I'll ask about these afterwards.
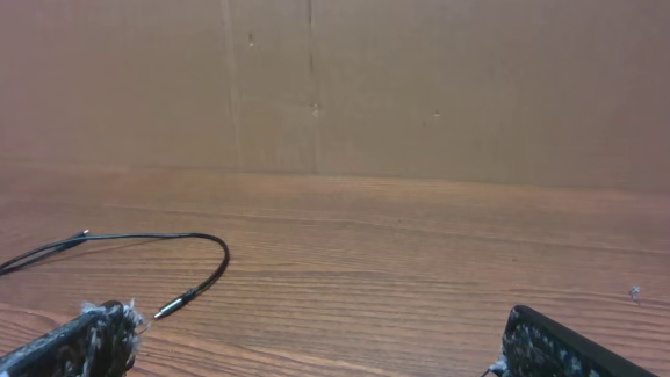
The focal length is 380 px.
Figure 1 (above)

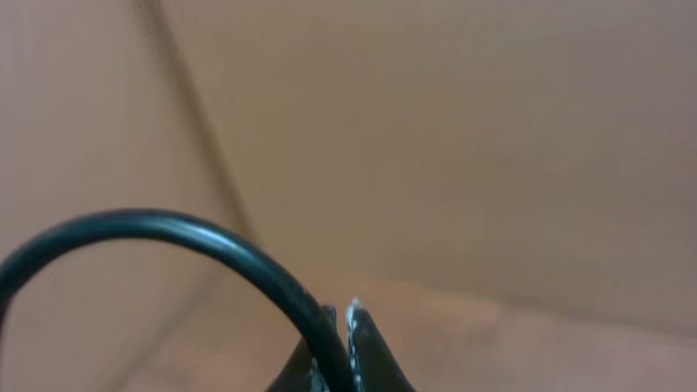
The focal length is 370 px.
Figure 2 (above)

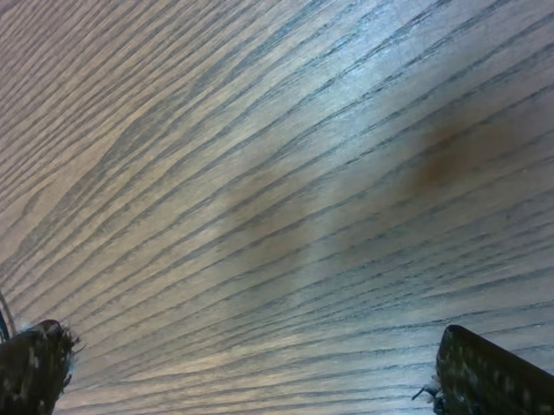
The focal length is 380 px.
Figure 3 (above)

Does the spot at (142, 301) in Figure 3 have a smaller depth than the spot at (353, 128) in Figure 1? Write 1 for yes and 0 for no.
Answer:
1
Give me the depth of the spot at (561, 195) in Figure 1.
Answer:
0.561m
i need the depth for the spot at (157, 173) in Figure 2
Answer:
0.592m
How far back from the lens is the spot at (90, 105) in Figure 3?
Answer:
0.178m
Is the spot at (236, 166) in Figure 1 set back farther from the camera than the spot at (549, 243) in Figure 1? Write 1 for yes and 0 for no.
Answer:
1
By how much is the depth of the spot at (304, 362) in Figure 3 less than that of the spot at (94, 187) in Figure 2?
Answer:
0.349m
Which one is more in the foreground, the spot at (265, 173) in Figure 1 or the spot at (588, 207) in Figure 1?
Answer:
The spot at (588, 207) in Figure 1
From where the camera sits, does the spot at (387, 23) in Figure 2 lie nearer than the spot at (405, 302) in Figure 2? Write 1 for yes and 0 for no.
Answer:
1
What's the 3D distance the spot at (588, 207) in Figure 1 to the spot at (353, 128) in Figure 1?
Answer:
0.354m
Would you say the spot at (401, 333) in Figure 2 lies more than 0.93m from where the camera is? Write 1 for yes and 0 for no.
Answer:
0
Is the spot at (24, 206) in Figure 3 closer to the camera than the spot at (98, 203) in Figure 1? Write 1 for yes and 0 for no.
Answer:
1
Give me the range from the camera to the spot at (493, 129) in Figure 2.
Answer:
0.413m
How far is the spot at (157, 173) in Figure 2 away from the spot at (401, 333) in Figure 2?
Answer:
0.448m
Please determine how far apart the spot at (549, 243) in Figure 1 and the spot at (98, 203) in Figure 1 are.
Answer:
0.647m
